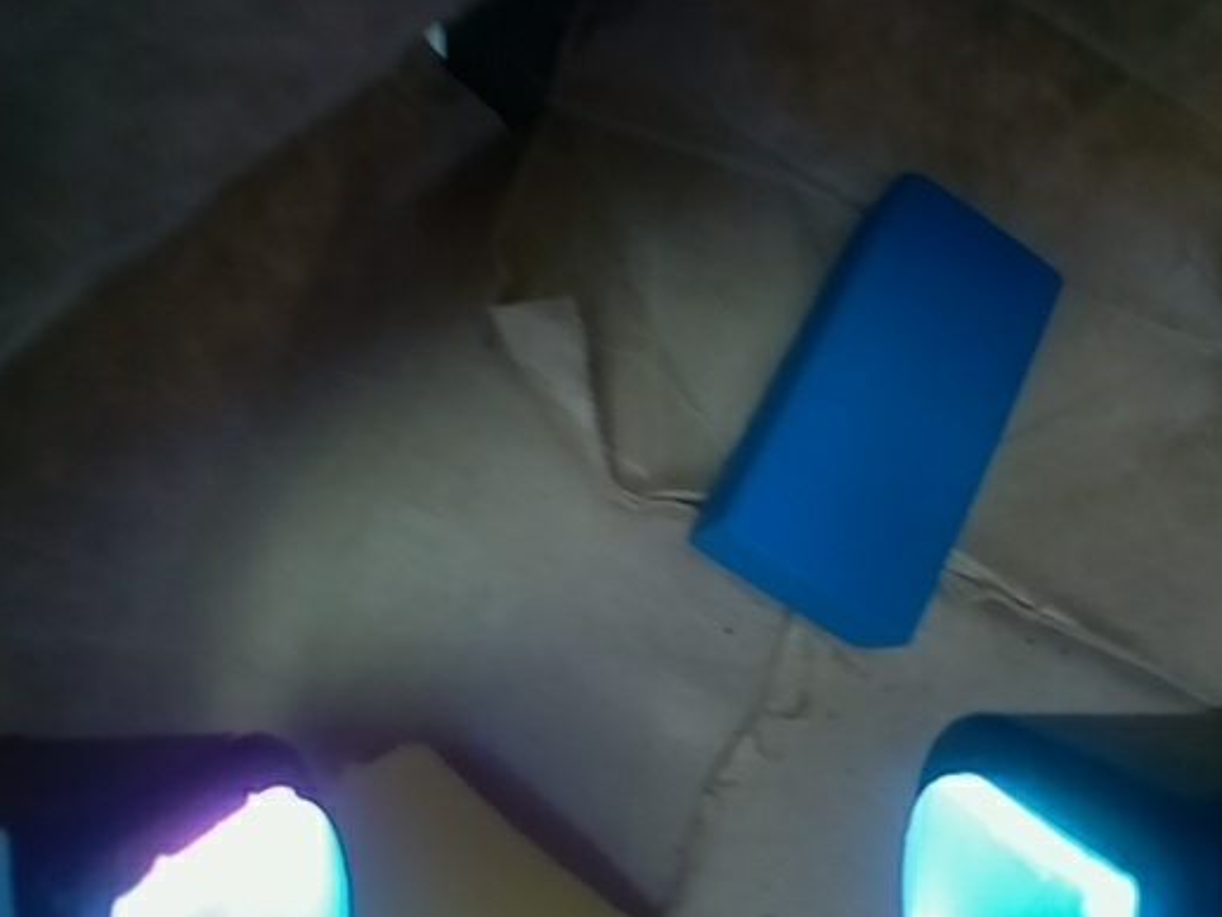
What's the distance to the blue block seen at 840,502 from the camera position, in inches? Around 3.9 in.
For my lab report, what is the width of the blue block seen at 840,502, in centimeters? Just about 3.0 cm.
